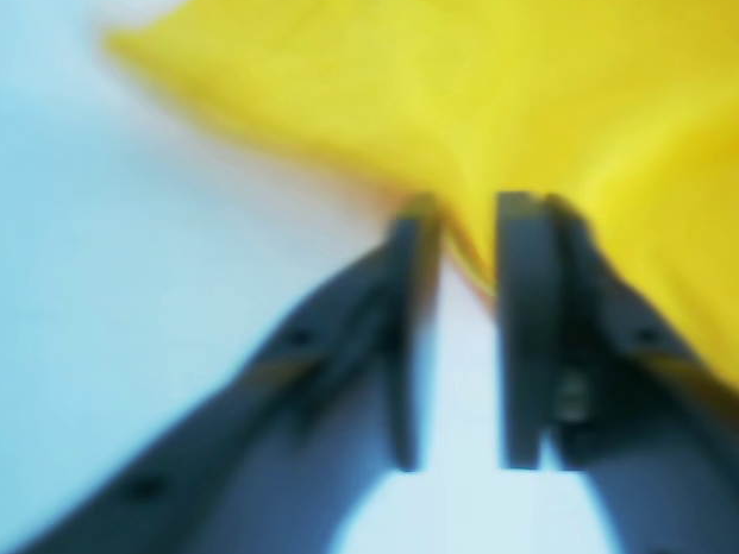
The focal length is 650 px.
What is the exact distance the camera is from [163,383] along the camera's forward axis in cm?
13.4

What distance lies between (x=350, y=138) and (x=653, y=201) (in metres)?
0.076

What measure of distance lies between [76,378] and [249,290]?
0.113ft

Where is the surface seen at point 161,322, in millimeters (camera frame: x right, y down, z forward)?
(-39, 9, 136)

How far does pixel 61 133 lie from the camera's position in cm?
13.8

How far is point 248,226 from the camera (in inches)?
5.58

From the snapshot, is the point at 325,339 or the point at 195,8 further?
the point at 195,8

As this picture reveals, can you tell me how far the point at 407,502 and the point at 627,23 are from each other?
0.125 meters

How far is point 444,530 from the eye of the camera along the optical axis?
13.9 cm

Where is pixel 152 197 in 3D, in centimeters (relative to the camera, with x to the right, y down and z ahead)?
(-4.2, -1.6, 13.9)

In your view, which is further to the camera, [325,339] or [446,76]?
[446,76]

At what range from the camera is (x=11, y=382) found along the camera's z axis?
129mm

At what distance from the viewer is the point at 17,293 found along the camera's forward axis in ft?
0.432

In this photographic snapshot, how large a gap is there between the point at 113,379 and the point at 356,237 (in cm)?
5.5

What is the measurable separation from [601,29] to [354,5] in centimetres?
6.0

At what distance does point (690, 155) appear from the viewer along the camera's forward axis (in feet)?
0.502

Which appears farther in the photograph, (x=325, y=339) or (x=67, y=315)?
(x=67, y=315)

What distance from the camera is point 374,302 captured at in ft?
0.310

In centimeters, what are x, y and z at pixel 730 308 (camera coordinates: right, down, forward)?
(9.3, 0.8, 15.4)

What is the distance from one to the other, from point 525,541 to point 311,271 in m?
0.077

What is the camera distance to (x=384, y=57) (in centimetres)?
14.5
